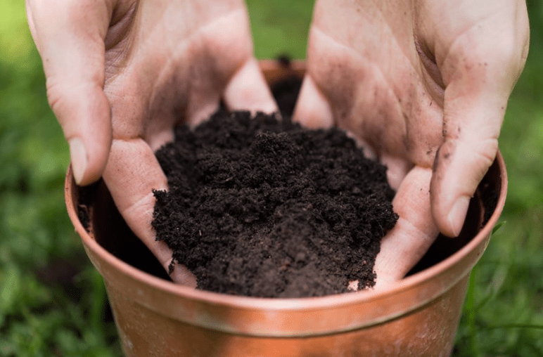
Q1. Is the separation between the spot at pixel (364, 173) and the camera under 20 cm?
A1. No.

